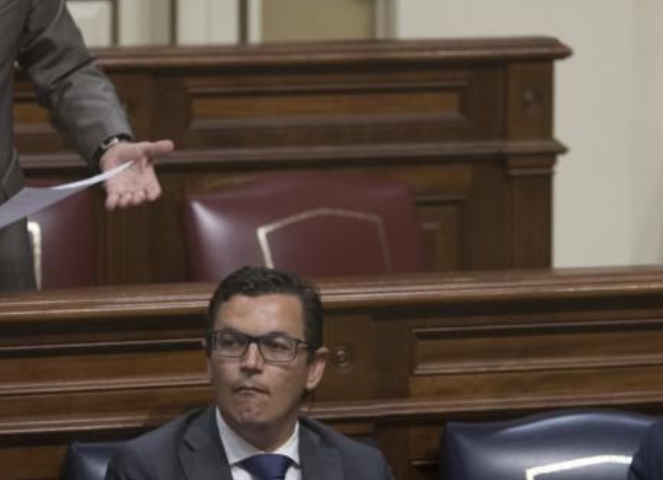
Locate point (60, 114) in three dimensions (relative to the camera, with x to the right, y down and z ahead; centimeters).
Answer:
(-43, -20, 677)

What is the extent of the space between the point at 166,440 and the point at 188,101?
3.29 m

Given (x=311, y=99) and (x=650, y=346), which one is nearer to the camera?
(x=650, y=346)

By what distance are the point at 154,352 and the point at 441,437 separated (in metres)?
0.49

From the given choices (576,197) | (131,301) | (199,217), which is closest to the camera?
(131,301)

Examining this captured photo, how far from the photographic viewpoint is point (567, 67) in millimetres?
11465

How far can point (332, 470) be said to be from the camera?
238 inches

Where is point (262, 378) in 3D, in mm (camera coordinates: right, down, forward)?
(-97, 194, 5933)

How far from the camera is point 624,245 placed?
11.6m

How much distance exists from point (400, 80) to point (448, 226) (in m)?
0.35

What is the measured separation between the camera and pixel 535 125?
954 cm

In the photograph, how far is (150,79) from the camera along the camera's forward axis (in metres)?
9.14

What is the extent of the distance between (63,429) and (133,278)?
2.76 metres

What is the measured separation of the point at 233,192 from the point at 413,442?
77.5 inches

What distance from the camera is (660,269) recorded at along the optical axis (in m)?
6.94

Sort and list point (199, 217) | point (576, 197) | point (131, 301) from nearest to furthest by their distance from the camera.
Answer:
point (131, 301)
point (199, 217)
point (576, 197)

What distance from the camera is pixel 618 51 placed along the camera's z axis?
1157cm

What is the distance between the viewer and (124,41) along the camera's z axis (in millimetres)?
11563

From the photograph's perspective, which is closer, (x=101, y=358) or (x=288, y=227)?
(x=101, y=358)

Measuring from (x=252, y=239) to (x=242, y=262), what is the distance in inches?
3.1

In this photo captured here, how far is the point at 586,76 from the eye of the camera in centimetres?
1151

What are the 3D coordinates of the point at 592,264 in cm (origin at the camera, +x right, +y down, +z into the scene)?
(71, 7, 1157)

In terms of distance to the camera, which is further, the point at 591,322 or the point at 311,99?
the point at 311,99
